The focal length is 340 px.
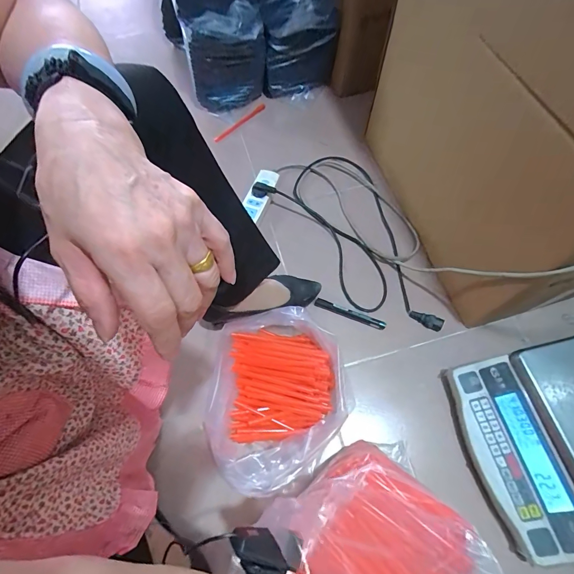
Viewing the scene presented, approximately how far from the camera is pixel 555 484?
1.653 feet

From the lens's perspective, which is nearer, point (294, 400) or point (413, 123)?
point (294, 400)

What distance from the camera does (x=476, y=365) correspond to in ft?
1.935

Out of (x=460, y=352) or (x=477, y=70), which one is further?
(x=477, y=70)

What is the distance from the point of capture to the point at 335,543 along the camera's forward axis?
1.454 feet

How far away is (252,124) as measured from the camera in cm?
103.3

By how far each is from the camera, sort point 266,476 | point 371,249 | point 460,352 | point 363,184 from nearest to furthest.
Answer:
point 266,476 < point 460,352 < point 371,249 < point 363,184

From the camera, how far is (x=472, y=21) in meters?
0.678

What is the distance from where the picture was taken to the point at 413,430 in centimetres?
60.8

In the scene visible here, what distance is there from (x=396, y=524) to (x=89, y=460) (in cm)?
40.1

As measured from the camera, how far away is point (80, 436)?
0.456 m

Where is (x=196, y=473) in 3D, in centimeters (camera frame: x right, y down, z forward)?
(-15.0, 31.0, 57.2)

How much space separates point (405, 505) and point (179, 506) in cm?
34.7

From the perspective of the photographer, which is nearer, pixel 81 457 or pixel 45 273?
pixel 45 273

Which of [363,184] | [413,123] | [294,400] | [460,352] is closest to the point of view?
[294,400]

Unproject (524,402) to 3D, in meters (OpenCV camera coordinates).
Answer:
(0.376, 0.183, 0.547)

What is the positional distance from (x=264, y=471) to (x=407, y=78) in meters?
1.141

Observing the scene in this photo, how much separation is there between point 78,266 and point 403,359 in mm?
591

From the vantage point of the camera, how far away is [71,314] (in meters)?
0.379

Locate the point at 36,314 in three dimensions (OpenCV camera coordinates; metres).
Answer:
(-0.259, 0.028, 0.356)

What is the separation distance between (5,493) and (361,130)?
130.0 cm

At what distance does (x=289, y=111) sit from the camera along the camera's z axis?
97.9 cm

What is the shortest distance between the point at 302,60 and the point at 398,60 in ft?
1.048
